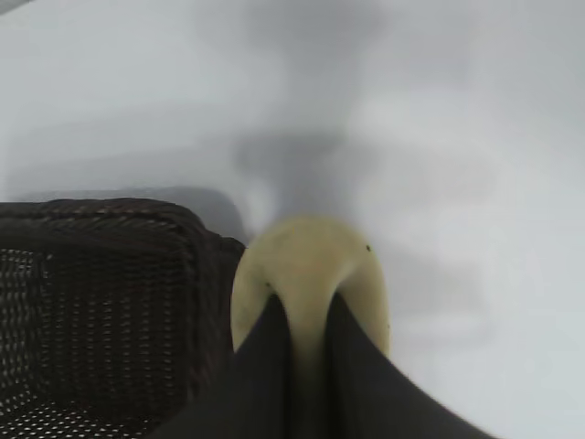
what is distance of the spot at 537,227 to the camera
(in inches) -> roughly 10.1 in
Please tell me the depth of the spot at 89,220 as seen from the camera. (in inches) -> roughly 10.1 in
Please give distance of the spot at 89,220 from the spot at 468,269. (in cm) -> roughly 21.3 cm
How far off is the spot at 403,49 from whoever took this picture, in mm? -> roughly 301 mm
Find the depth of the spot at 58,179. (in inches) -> roughly 16.9 in
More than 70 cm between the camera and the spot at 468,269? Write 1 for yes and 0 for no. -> 0
